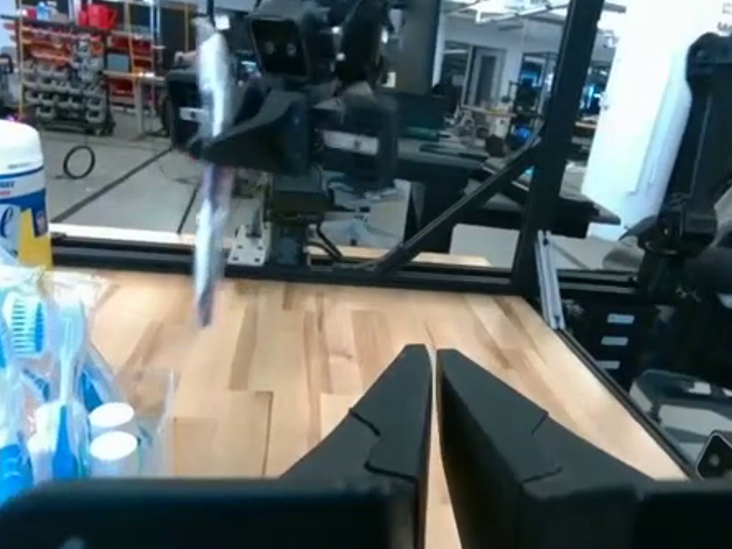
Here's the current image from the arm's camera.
- How much distance separates the camera from pixel <226, 101>? Use cm. No need to be exact.
- 32 cm
- Tell me the distance from the viewpoint to pixel <359, 268>. Use cm. No need to be exact.
- 65 cm
- How far apart are pixel <112, 406> and pixel <240, 27> in real space, point to point? Use cm. No need to be exact.
- 24 cm
- Pixel <448, 346> is how far from the camera? Use cm. No need to be exact.
- 52 cm
- camera to pixel <471, 415> distance pls
Use cm. No need to be exact.
- 8 cm
- How far is pixel <226, 101> located from pixel <471, 415>? Use cm. No need to be exact.
- 29 cm
- distance camera pixel <112, 406>
Use cm. No need to be exact.
- 29 cm
- I'm wondering how far pixel <134, 22> is from pixel <359, 268>. Use cm. No need to be exact.
- 370 cm
